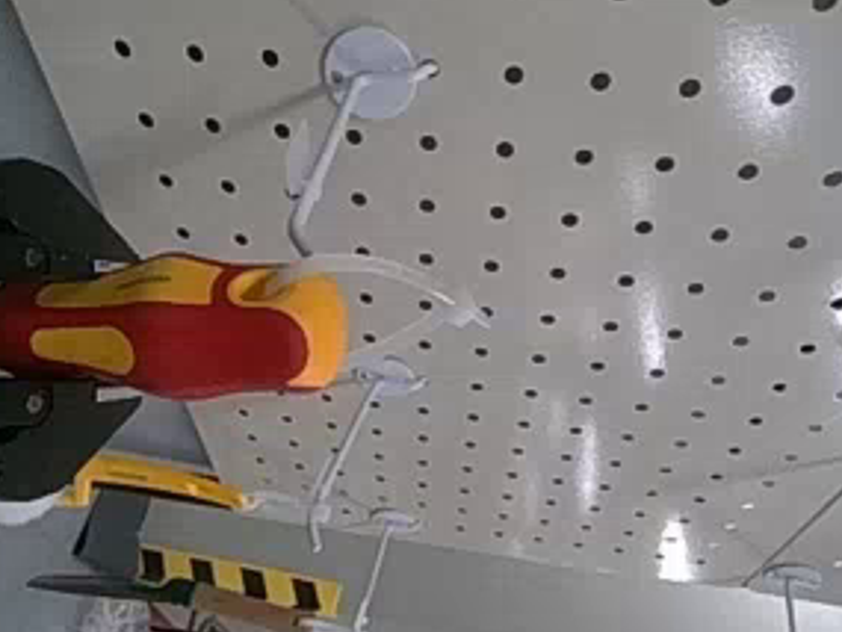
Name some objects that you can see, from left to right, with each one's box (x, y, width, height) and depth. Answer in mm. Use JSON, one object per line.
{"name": "yellow tool", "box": [56, 452, 189, 59], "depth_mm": 314}
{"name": "white pegboard hook", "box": [287, 27, 153, 230], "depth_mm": 224}

